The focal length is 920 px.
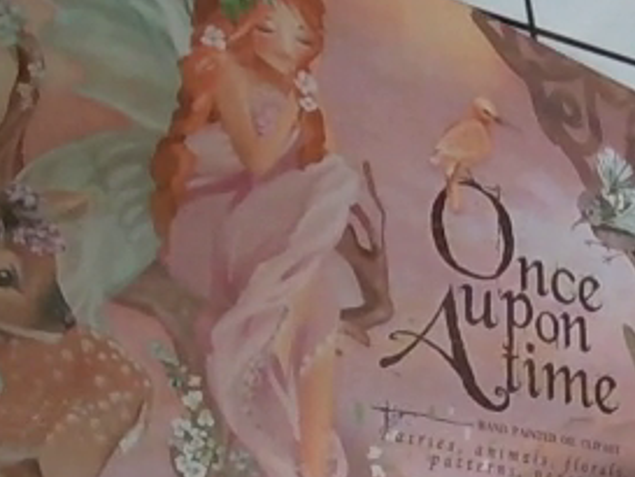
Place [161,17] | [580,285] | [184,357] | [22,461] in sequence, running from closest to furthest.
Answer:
[22,461]
[184,357]
[161,17]
[580,285]

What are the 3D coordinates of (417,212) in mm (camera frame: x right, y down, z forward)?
(25, -6, 227)

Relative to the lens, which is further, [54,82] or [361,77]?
[361,77]

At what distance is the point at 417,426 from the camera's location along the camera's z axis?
20.6 cm

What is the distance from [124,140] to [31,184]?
0.021 m

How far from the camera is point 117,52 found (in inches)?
8.12

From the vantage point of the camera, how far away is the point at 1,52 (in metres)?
0.196

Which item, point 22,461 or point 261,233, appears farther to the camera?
point 261,233

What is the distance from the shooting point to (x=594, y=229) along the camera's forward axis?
25.5 cm

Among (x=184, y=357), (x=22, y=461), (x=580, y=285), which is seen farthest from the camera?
(x=580, y=285)

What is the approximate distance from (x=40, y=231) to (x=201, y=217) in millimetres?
32

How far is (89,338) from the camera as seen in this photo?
0.593 ft

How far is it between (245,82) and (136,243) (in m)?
0.048

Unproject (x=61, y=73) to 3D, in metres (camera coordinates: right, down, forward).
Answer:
(-0.050, -0.032, 0.199)

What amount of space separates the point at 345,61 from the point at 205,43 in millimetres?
35

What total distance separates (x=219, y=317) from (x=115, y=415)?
2.9 centimetres

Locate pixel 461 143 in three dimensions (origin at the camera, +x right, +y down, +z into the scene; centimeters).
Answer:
(3.8, -2.5, 24.2)

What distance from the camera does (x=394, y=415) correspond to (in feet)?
0.669

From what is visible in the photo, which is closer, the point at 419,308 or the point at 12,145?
the point at 12,145

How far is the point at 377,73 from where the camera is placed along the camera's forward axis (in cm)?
23.6

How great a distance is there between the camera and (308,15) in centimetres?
23.2

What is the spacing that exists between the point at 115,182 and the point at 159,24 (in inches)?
1.57

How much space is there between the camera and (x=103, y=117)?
0.199 metres
